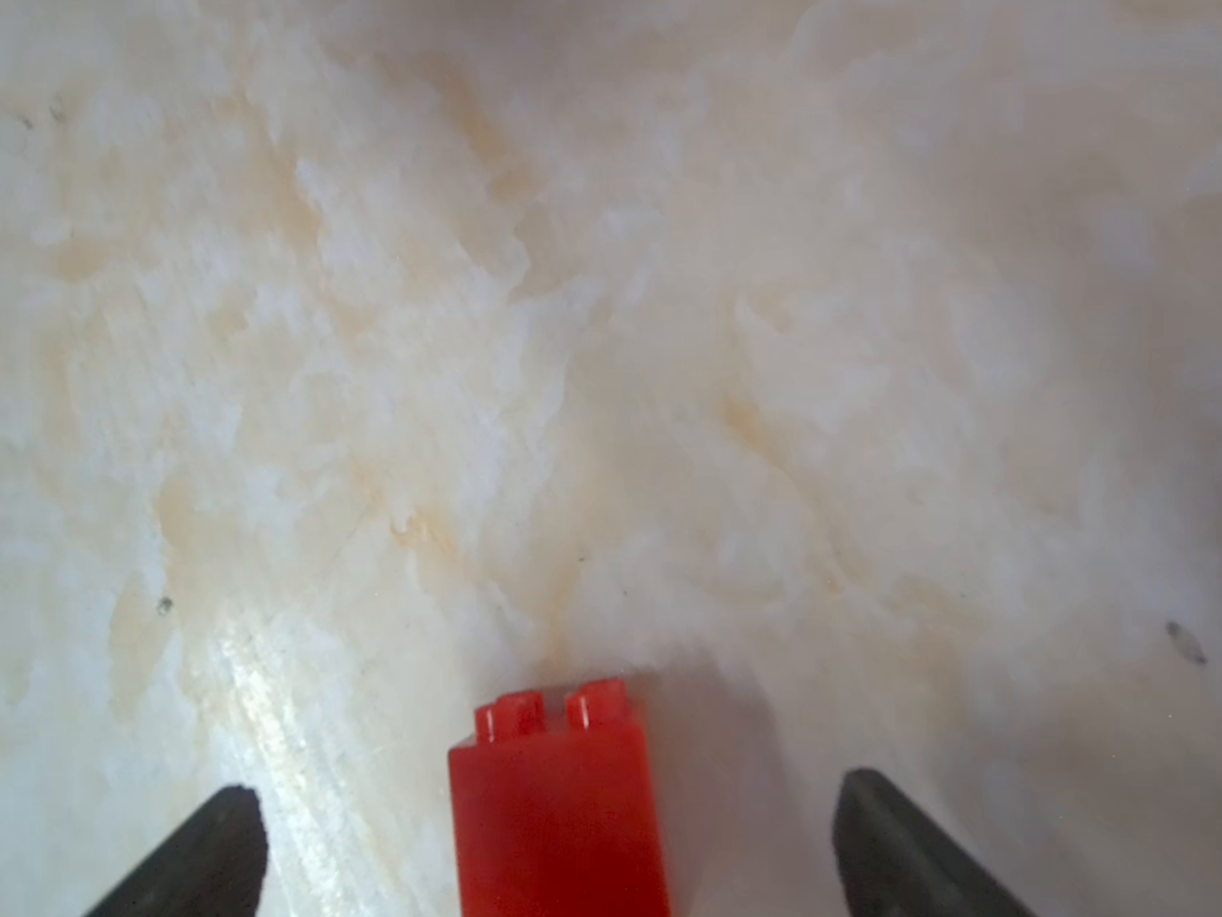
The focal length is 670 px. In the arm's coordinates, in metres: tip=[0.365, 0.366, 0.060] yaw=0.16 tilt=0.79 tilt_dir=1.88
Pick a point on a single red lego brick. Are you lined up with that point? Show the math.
Single red lego brick: pixel (566, 877)
Where the gripper would land, going straight down: (567, 801)
Error right in the picture ≈ -0.001 m
Error up in the picture ≈ -0.010 m
Picture right, in the arm's axes = (cos(yaw), sin(yaw)) = (cos(0.16), sin(0.16)) = (0.987, 0.159)
Picture up, in the arm's axes = (-sin(yaw), cos(yaw)) = (-0.159, 0.987)
Move = error right × picture right + error up × picture up = -0.001 × (0.987, 0.159) + (-0.010) × (-0.159, 0.987) = (0.001, -0.010) m
Goal = tip + move = (0.365, 0.366) + (0.001, -0.010) = (0.366, 0.356) m
Length of the move = √(0.001² + (-0.010)²) = 0.010 m
Lined up (within 0.02 m)? 0.010 < 0.02, so yes
